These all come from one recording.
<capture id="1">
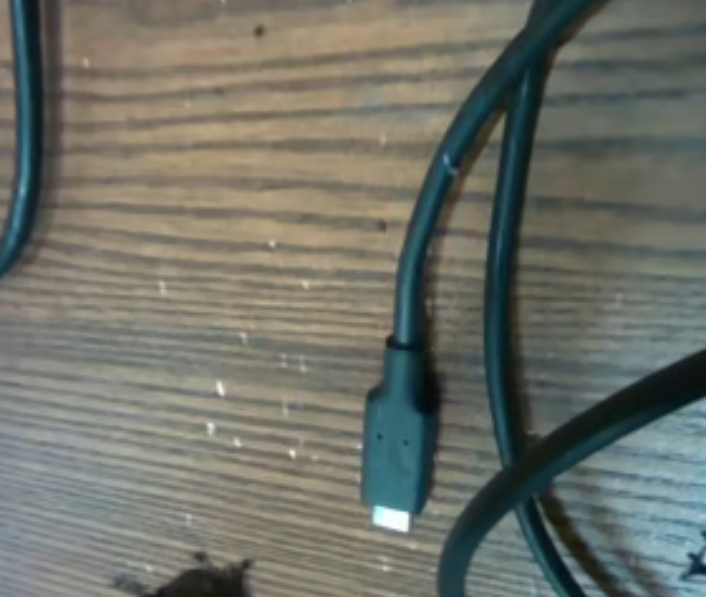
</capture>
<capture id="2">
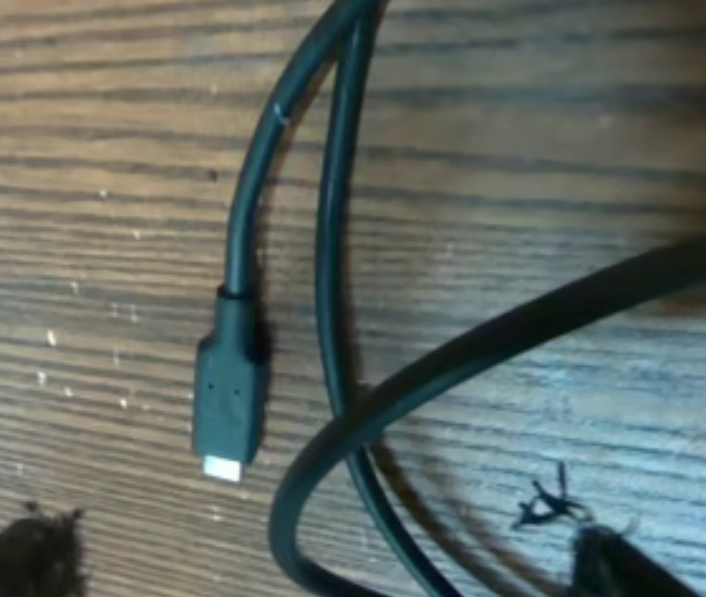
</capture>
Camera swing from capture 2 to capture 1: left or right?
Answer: left
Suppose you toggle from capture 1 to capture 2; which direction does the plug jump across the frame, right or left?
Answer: left
